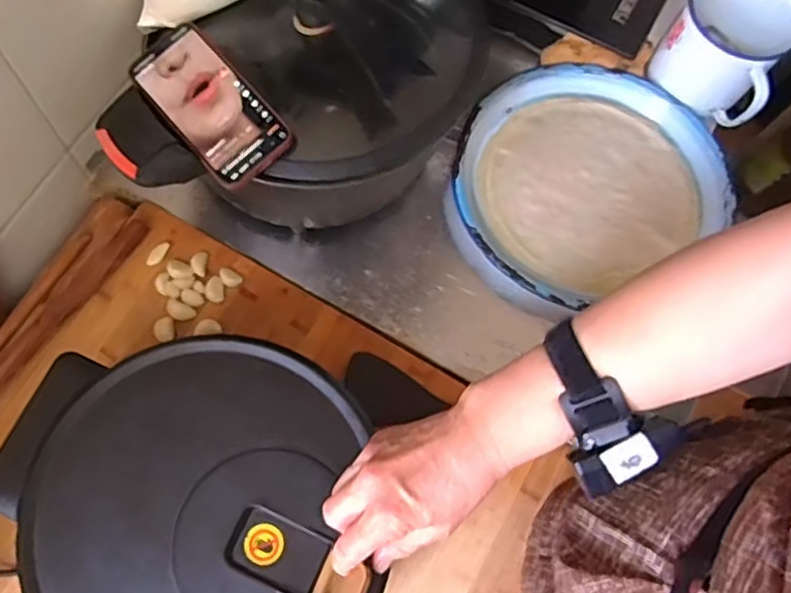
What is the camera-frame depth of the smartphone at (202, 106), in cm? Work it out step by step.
Edges: (160, 48), (264, 170)
True span across the line of sight ≈ 14.4 cm
Apparent span = √((264 - 160)² + (170 - 48)²) = 160 px
Focal length ≈ 640 px
Depth = focal length · true span / apparent span = 640 · 14.4 / 160 = 57.6 cm
